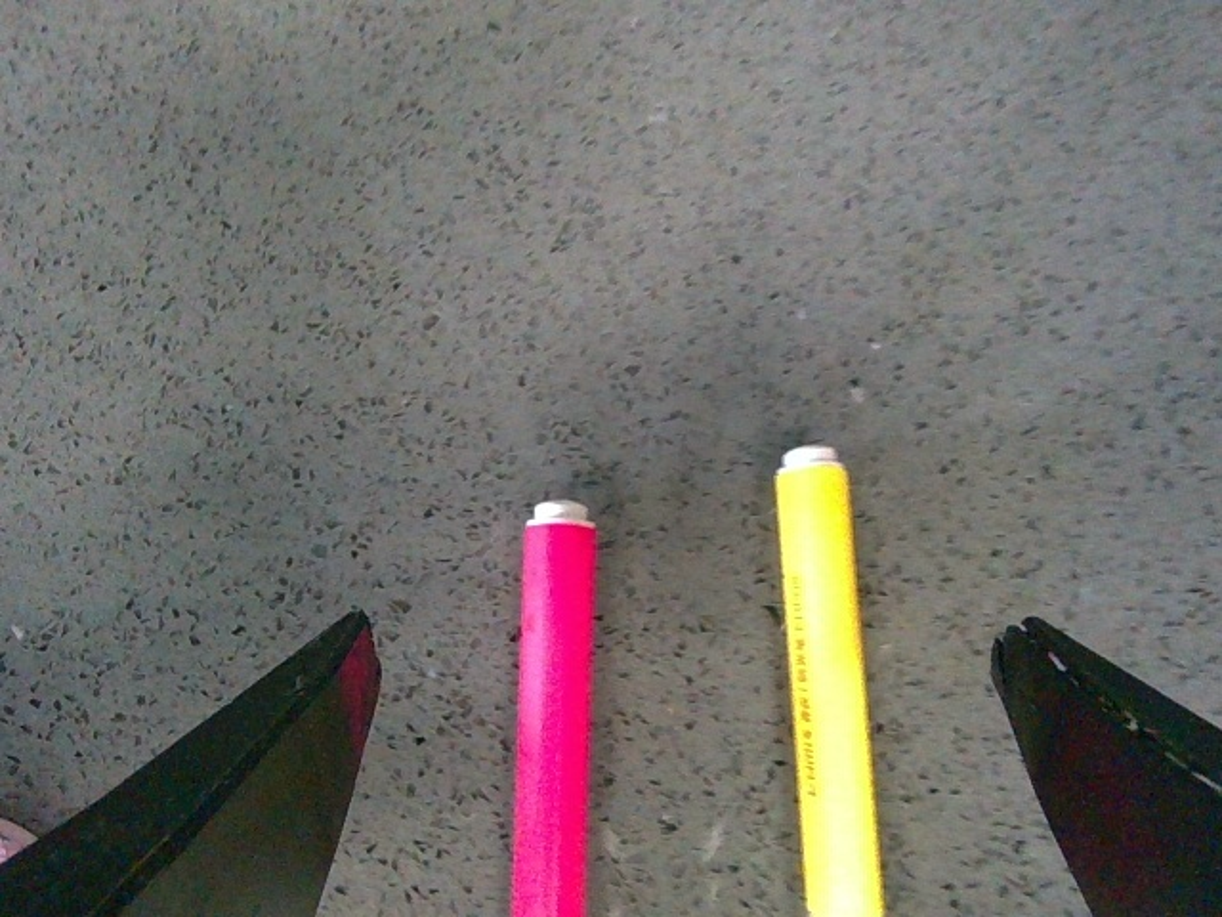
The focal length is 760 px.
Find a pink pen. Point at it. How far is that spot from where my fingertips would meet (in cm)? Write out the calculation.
Where the fingertips would meet: pixel (671, 638), depth ≈ 10.0 cm
Pink pen: pixel (562, 539), depth ≈ 16.3 cm
Forward = object depth - fingertip depth = 16.3 - 10.0 = 6.3 cm
Right of the fingertips ≈ -1.8 cm
Down from the fingertips ≈ -0.7 cm
Straight-line distance = √(forward² + right² + down²) = √(6.3² + (-1.8)² + (-0.7)²) = 6.6 cm
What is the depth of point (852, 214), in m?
0.189
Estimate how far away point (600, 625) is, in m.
0.172
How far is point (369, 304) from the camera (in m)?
0.192
